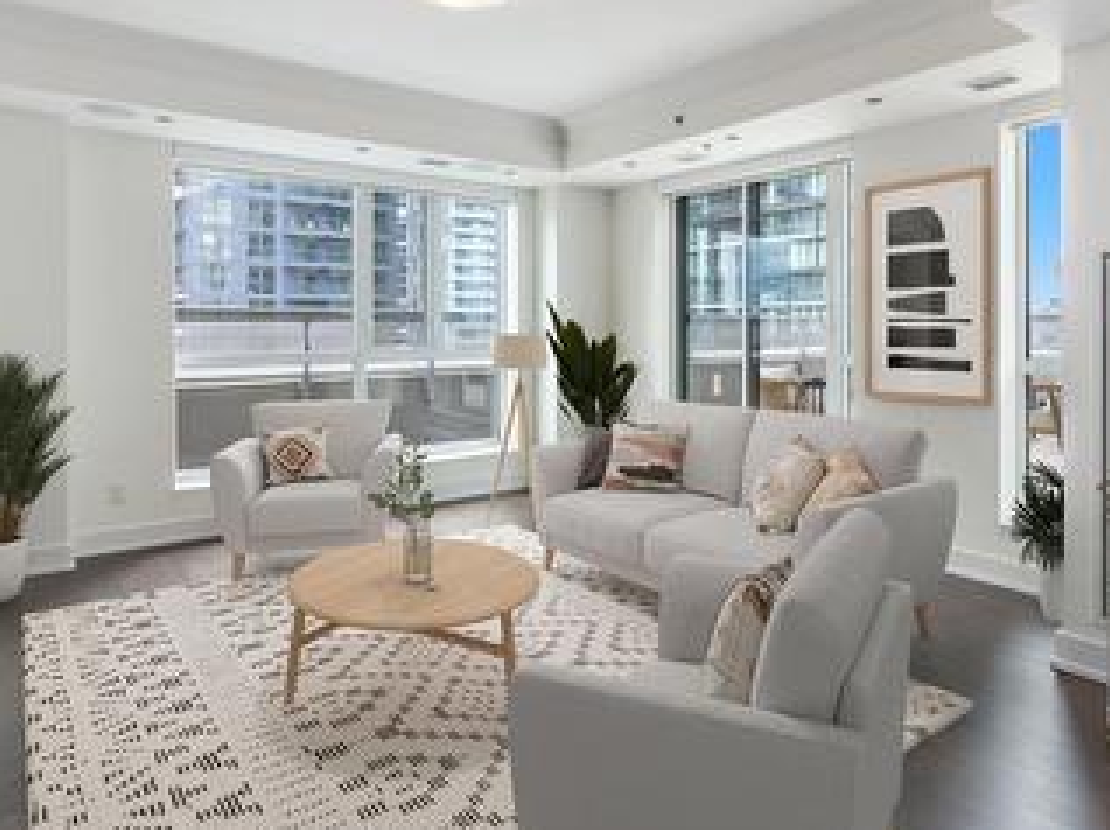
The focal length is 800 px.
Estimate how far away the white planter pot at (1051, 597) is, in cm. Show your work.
Edge pixels: (1051, 566), (1051, 624)
Physical size ≈ 27.2 cm
Size in the image = 624 - 566 = 58 px
Depth = focal length × physical size / size in the image = 800 × 27.2 / 58 = 375.2 cm
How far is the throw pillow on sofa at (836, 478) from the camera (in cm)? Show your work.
Edge pixels: (802, 511), (878, 487)
Physical size ≈ 34.4 cm
Size in the image = √((878 - 802)² + (511 - 487)²) = 80 px
Depth = focal length × physical size / size in the image = 800 × 34.4 / 80 = 344.0 cm
